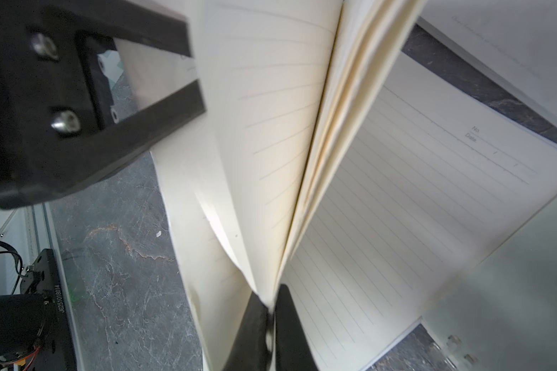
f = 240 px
Input: State the distance between the gripper fingertips and the notebook at (369,177). (Unit: cm) Leave out the unit.
Output: 13.2
Input: What's the lateral misalignment of the lined page at (445,175) relative to the jaws (cm)?
Output: 12.1 right
Input: How far should I advance the hand so its fingertips are level with the lined page at (445,175) (cm)? Leave out the unit.
Output: 8.7
Input: Please tell me if, in the camera image, the end effector must shift up or down to be aimed at the lined page at (445,175).
Output: up
